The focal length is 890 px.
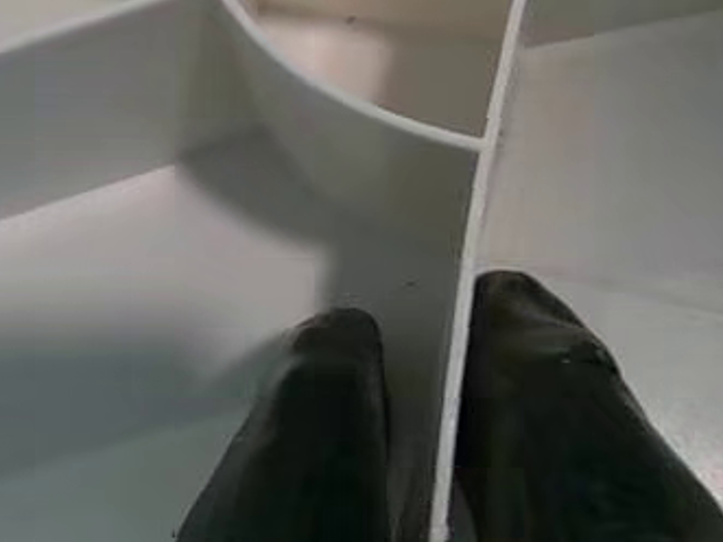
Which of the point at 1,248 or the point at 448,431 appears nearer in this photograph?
the point at 448,431

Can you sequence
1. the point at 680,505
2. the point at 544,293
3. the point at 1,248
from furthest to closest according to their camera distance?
1. the point at 1,248
2. the point at 544,293
3. the point at 680,505

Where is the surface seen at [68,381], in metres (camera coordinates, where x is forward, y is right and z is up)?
(0.116, -0.039, -0.015)

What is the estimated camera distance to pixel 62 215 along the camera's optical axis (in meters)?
0.123

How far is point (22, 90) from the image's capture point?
10.2 cm

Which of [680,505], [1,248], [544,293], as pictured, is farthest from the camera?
[1,248]

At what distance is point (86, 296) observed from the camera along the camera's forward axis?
0.391 feet

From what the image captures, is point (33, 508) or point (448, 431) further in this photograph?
point (33, 508)

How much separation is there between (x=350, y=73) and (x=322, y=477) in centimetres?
7.0

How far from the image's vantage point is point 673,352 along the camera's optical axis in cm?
10.4

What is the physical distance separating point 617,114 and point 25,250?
0.083 meters

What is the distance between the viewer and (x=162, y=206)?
122 mm

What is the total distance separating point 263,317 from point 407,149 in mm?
34

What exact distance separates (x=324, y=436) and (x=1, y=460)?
0.064 metres

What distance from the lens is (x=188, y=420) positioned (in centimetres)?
11.1

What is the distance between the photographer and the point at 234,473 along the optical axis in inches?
2.72

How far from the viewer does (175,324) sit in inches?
4.60

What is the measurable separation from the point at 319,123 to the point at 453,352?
32 millimetres

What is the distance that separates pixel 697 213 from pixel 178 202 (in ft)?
0.224

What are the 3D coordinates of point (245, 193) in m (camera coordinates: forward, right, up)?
(0.121, -0.016, 0.011)

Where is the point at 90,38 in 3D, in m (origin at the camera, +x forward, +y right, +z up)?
(0.097, -0.031, 0.026)

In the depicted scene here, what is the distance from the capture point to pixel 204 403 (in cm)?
11.1
